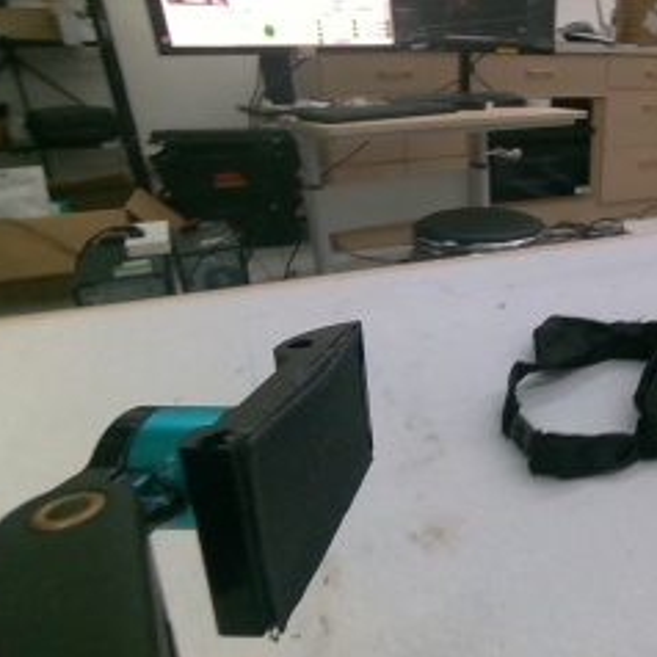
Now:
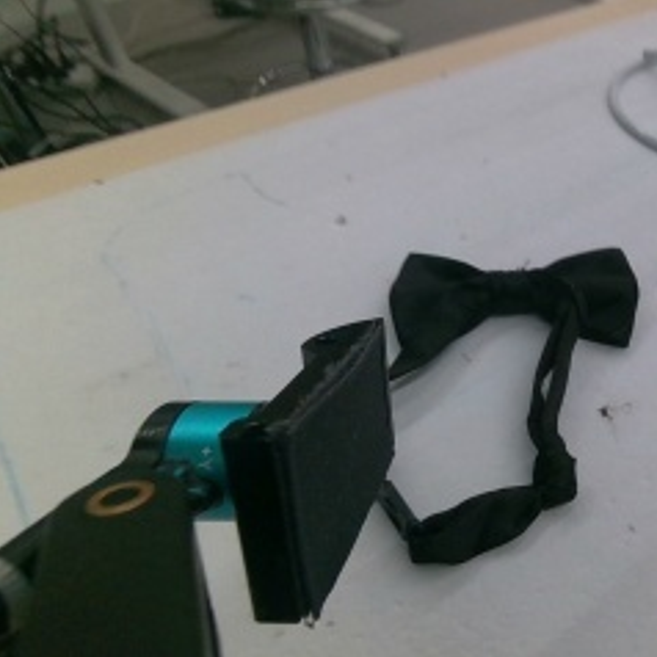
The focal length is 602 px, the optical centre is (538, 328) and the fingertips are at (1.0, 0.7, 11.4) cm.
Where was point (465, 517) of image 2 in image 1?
[574, 441]
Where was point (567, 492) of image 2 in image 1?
out of view
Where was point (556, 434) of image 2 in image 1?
[656, 409]
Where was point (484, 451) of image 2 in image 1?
[596, 421]
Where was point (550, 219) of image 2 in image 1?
out of view
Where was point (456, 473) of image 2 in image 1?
[572, 425]
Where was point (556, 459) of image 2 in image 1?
[655, 418]
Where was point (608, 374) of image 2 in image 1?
out of view
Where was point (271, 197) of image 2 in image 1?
[452, 291]
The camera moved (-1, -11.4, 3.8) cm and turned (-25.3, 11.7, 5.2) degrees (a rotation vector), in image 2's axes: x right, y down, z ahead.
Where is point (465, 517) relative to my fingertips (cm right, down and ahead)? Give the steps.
Same point in image 1: (574, 441)
Lens distortion: small
Without the rotation = (574, 441) rotated by (25.3, -11.7, -5.2) degrees = (446, 172)
Disparity in y = 172 - 517 = -345 px
Pixels from centre = 172 - 328 = -156 px
Depth = (focal length × move down - pixels from centre × move ahead) / disparity = (602 × (-11.4) - (-156) × 3.8) / (-345) = (-6862.8 - (-592.8)) / (-345) = -6270 / (-345) = 18.2 cm
Right of the camera = (x - centre x) × depth / focal length = (465 - 538) × 18.2 / 602 = -2.2 cm
Down from the camera = (y - centre y) × depth / focal length = (517 - 328) × 18.2 / 602 = 5.7 cm
Offset = (right, down, depth) - fingertips = (-2.2, 5.7, 18.2) - (1.0, 0.7, 11.4) = (-3.2, 5.0, 6.8) cm
Between the fingers? no
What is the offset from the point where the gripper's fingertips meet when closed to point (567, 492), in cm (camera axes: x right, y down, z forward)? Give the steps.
Same point in image 1: out of view, so can't triangulate
Estimated depth ≈ 19.3 cm
Right of the camera = (x - centre x) × depth / focal length = (567 - 538) × 19.3 / 602 = 0.9 cm
Down from the camera = (y - centre y) × depth / focal length = (492 - 328) × 19.3 / 602 = 5.3 cm
Offset = (right, down, depth) - fingertips = (0.9, 5.3, 19.3) - (1.0, 0.7, 11.4) = (-0.1, 4.6, 7.9) cm
Between the fingers? no
